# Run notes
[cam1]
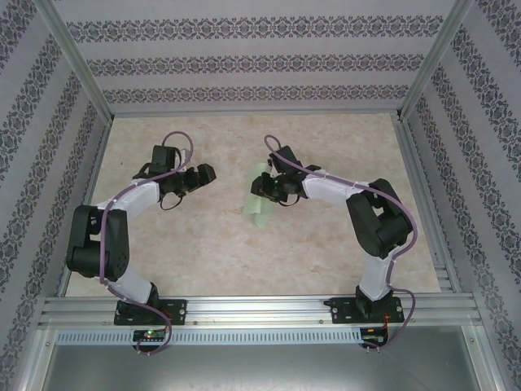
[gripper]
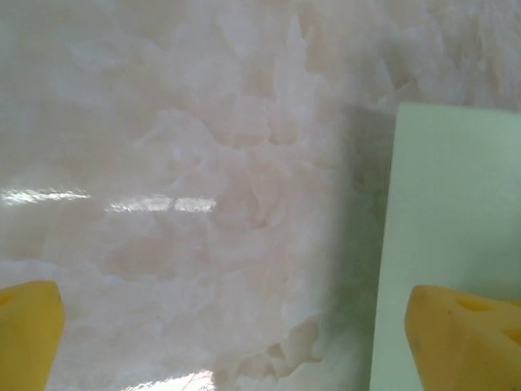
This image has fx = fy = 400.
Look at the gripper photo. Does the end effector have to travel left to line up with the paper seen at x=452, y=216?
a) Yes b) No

b)

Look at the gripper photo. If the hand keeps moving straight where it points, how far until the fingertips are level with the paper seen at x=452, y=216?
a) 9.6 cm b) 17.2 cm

a)

